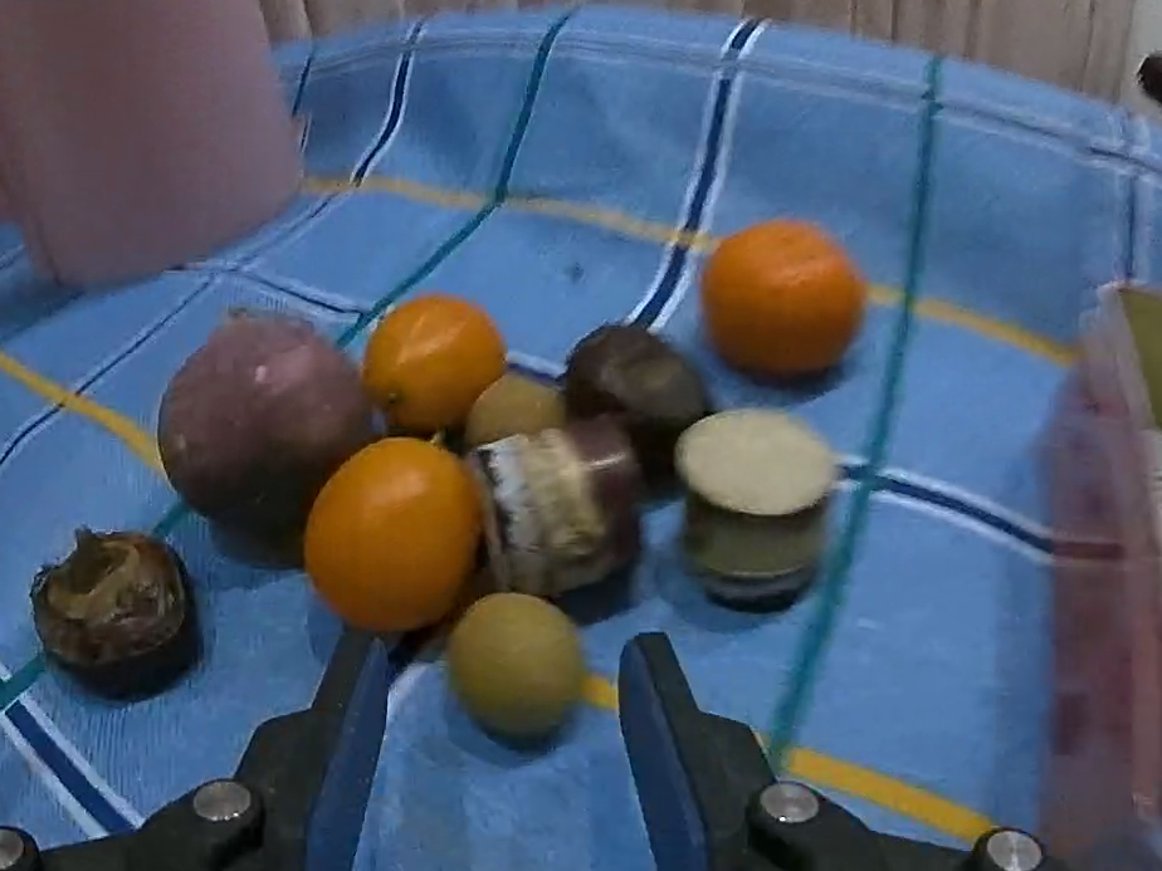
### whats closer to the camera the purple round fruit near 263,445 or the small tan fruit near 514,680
The small tan fruit

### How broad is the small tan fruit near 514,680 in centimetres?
2.8 centimetres

